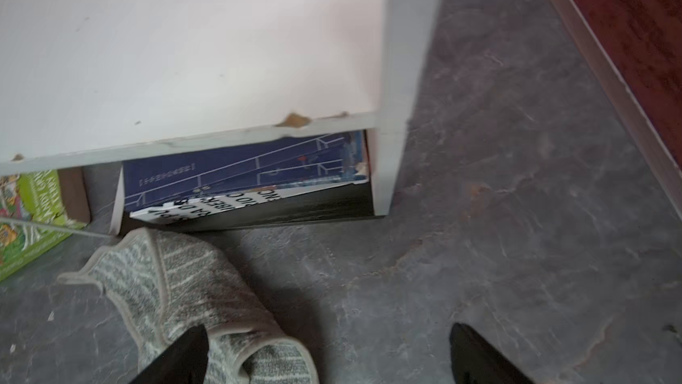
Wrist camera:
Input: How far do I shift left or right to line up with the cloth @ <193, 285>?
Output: That's 11.2 cm left.
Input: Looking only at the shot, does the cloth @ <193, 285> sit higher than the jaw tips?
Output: Yes.
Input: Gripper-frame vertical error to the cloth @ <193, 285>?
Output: Shift 8.2 cm down.
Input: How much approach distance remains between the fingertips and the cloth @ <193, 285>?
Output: 10.6 cm along the approach axis.
